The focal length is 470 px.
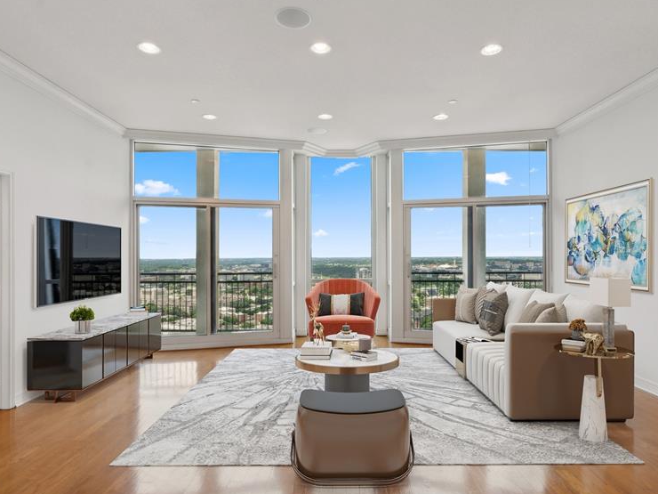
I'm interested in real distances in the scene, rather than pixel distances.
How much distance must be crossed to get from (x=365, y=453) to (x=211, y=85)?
3628mm

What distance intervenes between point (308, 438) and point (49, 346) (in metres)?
2.86

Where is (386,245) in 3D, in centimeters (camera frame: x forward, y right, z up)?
(736, 90, 2)

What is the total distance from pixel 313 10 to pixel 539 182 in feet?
14.4

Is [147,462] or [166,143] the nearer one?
[147,462]

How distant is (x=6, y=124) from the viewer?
4.07m

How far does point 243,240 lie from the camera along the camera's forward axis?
22.3ft

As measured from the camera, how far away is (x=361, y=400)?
8.86 feet

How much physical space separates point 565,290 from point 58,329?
5733 mm

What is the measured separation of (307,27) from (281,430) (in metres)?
2.88

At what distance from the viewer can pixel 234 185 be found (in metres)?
6.83

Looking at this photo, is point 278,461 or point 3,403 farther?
point 3,403

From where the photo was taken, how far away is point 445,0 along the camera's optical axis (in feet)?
10.0

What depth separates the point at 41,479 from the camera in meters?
2.72

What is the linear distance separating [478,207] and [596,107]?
1981 mm

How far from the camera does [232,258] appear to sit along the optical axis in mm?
6789

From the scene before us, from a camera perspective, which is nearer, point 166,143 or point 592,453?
point 592,453

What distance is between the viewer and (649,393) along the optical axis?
4.28 metres

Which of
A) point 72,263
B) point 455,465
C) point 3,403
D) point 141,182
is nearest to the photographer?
point 455,465

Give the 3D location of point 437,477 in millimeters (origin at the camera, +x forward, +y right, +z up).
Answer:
(2626, 612, -1301)

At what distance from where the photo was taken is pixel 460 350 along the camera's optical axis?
4.72 meters

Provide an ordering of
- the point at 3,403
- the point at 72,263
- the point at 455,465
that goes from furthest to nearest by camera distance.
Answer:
the point at 72,263
the point at 3,403
the point at 455,465

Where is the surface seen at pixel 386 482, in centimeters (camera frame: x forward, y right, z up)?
(255, 31, -129)
